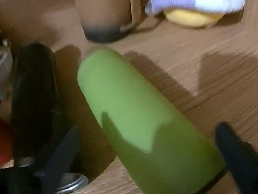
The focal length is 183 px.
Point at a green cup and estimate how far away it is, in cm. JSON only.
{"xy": [144, 120], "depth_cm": 12.3}
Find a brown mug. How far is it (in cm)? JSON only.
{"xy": [102, 4], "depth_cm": 24.5}
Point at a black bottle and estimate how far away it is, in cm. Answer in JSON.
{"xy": [36, 90], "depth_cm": 16.1}
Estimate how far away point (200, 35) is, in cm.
30.0
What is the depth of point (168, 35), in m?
0.307
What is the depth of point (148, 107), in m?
0.131
